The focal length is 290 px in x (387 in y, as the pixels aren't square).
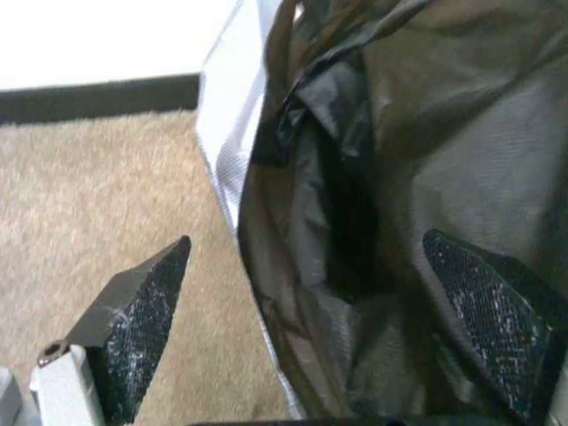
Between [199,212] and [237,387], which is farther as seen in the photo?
[199,212]

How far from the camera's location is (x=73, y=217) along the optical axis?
0.43 metres

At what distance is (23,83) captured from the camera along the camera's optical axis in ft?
1.42

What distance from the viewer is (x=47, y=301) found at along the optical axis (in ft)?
1.24

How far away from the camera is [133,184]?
45.3 cm

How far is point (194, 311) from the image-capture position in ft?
1.27

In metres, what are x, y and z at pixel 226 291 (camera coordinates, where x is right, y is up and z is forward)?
(-0.079, -0.079, 0.401)

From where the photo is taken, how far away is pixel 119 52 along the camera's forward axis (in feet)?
1.40

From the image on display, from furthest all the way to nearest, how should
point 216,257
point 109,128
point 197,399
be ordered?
1. point 109,128
2. point 216,257
3. point 197,399

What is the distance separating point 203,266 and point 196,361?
96 millimetres

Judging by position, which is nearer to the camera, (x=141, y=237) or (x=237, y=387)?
(x=237, y=387)

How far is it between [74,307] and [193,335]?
161mm

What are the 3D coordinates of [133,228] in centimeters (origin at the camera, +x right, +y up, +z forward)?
(-22.2, -1.4, 42.5)

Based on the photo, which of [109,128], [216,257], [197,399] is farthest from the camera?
[109,128]

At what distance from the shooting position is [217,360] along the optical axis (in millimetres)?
368

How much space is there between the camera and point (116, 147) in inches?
18.72

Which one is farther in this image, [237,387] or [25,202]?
[25,202]

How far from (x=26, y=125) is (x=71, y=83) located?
0.12 meters

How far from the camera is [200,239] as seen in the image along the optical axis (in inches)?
16.78

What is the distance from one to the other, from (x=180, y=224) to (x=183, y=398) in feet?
0.59

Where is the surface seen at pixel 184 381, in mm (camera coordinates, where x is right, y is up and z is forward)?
(-122, -155, 355)

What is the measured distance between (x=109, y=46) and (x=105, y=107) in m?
0.09

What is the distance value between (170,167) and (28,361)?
26.2 centimetres
